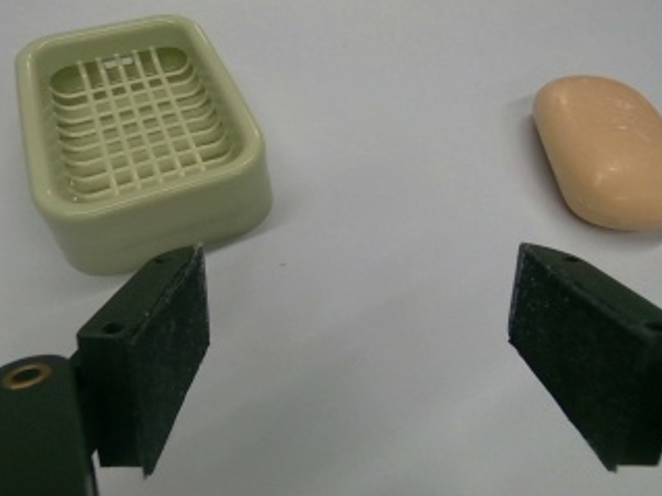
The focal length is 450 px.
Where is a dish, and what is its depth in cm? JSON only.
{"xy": [138, 140], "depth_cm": 19.5}
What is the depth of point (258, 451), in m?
0.137
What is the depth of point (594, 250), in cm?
18.6
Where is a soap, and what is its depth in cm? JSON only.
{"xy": [613, 152], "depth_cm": 18.6}
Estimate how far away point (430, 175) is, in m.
0.209
